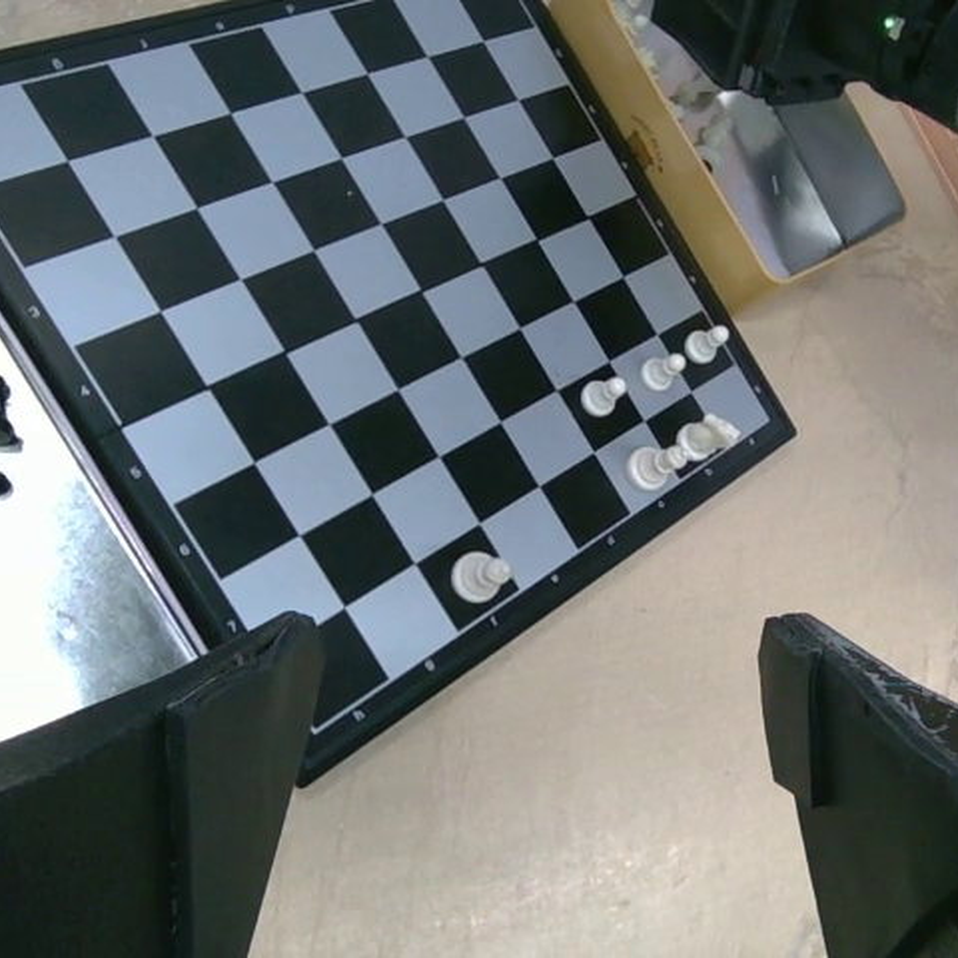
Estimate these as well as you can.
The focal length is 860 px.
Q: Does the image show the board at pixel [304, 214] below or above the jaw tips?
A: In the image, the board at pixel [304, 214] is above the jaw tips.
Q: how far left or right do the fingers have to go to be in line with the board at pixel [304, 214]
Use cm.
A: Around 10.9 centimeters left.
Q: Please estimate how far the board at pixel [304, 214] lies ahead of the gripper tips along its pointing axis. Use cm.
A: The board at pixel [304, 214]: 23.0 centimeters.
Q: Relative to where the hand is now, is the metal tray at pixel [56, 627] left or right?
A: Confirmed: left.
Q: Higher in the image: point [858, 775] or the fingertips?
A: In the image, the fingertips appear higher than point [858, 775].
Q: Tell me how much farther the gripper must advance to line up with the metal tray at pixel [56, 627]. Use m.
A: Close to 0.078 meters.
